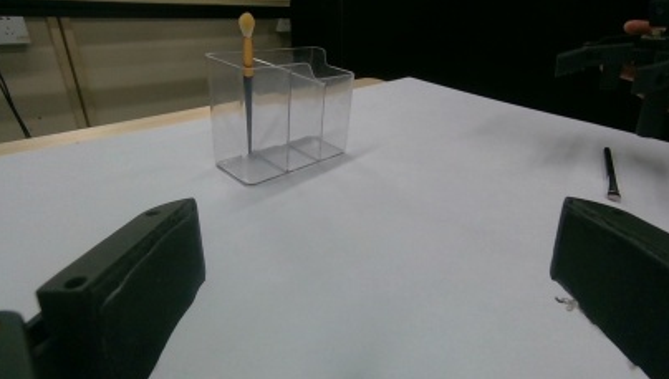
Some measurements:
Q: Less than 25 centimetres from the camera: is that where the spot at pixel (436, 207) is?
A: no
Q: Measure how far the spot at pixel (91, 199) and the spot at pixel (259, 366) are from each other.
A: My estimate is 20 centimetres.
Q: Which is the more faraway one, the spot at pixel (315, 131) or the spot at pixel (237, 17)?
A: the spot at pixel (237, 17)
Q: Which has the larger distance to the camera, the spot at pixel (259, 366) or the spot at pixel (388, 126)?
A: The spot at pixel (388, 126) is farther.
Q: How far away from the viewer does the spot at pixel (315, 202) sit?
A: Depth: 30 centimetres.
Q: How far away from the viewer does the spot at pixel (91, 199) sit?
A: It's about 28 centimetres away.
